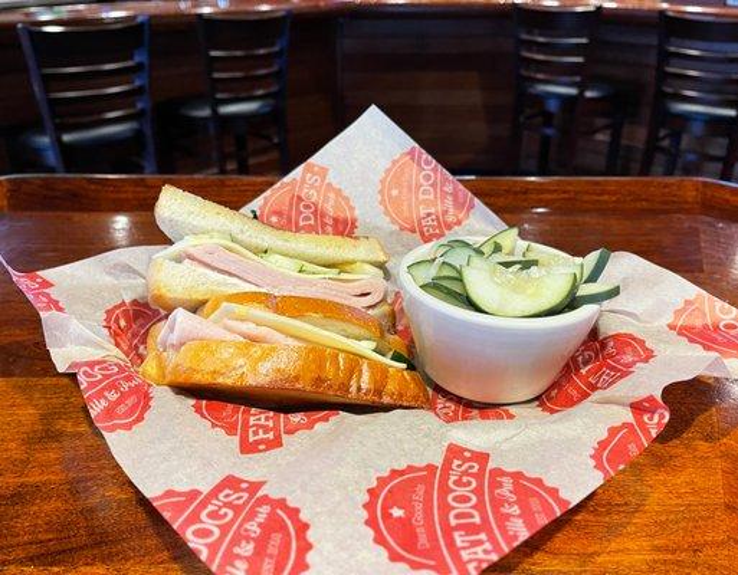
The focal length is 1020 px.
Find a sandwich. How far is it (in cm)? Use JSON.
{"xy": [282, 352], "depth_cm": 48.0}
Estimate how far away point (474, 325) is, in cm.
47.6
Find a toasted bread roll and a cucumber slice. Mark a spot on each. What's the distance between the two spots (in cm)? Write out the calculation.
Toasted bread roll: at (285, 375), depth ≈ 47.5 cm
Cucumber slice: at (517, 291), depth ≈ 48.1 cm
Difference in the image plane ≈ 11.5 cm
Depth difference = 48.1 - 47.5 = 0.6 cm
Total distance = √(difference in the image plane² + depth difference²) = √(11.5² + 0.6²) = 11.5 cm
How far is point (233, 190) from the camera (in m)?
0.714
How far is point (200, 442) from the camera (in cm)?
44.6
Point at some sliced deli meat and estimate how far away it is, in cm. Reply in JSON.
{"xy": [287, 279], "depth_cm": 57.2}
